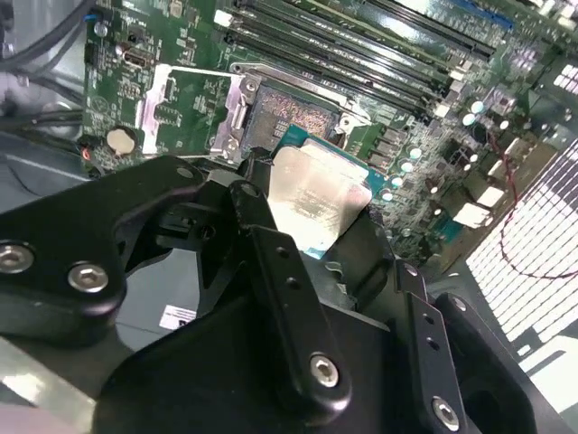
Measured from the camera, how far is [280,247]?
0.287 feet

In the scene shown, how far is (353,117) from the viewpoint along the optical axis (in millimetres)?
252

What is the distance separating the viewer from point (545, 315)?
0.670ft

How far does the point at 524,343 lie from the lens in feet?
0.693

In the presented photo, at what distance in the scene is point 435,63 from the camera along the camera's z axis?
0.219 metres

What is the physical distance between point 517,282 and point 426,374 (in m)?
0.197

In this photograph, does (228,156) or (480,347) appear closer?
(480,347)

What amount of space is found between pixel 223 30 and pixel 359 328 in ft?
0.629

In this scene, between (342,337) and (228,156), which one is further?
(228,156)

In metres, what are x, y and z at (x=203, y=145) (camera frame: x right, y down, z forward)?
(-0.063, -0.053, 0.269)

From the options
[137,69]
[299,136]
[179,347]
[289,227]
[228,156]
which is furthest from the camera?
[228,156]

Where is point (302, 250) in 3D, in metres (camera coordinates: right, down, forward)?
(0.007, 0.016, 0.161)

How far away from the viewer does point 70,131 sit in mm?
282

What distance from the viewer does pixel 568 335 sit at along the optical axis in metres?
0.181

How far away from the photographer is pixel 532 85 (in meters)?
0.238

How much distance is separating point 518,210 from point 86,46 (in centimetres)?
30.8

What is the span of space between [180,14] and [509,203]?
0.836 ft

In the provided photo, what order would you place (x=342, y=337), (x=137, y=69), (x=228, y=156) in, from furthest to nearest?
(x=228, y=156) → (x=137, y=69) → (x=342, y=337)

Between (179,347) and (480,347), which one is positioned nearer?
(179,347)

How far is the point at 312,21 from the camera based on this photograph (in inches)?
8.54

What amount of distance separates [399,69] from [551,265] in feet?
0.498

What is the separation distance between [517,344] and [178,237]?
0.218 metres

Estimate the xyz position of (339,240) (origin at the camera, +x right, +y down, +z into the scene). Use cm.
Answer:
(2.3, 1.1, 15.7)
